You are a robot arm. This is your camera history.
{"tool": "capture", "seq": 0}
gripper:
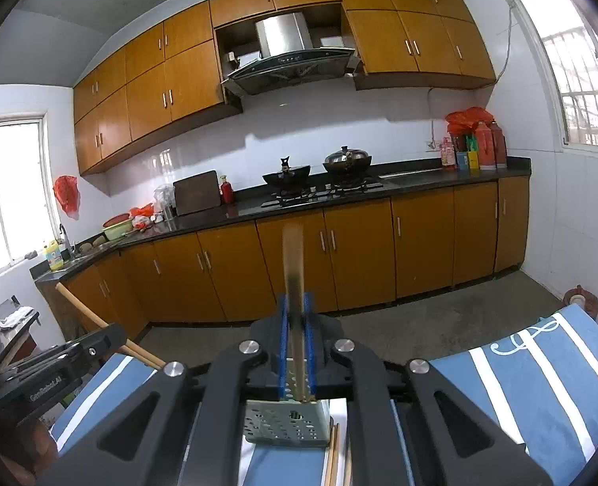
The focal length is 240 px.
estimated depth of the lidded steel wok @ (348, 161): 1.38 m
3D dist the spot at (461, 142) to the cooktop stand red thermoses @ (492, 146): 0.29 m
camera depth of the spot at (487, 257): 1.30 m
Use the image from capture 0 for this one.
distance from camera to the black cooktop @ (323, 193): 1.36 m
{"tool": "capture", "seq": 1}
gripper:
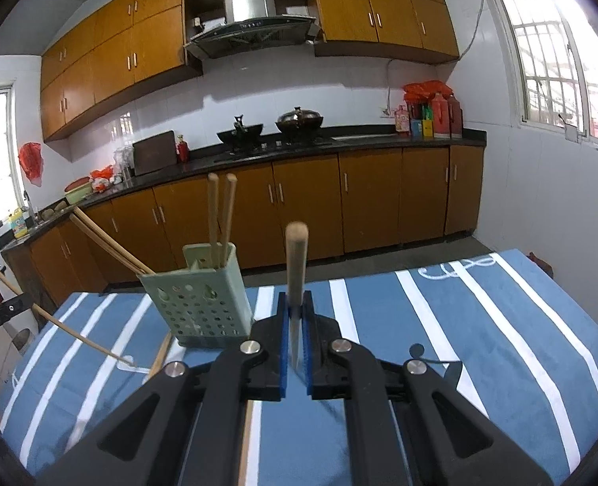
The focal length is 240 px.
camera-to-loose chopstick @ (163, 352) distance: 0.31 m
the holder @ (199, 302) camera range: 0.28 m
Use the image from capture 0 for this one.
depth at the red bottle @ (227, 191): 1.78 m
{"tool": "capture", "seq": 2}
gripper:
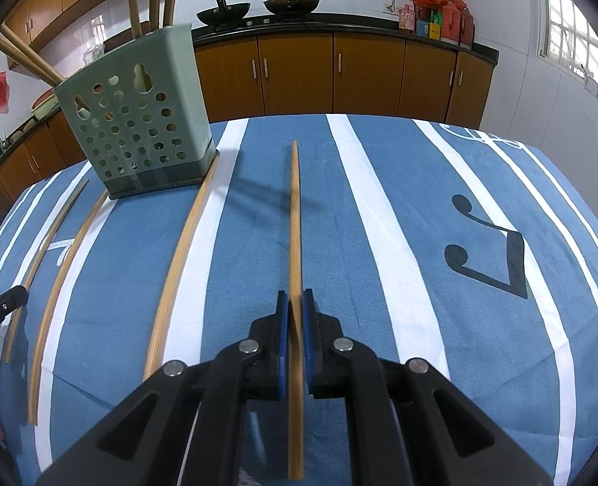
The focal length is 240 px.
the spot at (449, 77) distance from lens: 1.02 m
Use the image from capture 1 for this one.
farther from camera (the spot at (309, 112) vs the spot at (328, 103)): the spot at (328, 103)
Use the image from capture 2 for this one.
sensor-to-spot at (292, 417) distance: 0.09 m
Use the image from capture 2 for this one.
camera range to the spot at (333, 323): 0.10 m
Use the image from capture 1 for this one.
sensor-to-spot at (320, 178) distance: 1.36 m
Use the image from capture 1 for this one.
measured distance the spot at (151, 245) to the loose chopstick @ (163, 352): 1.38 m
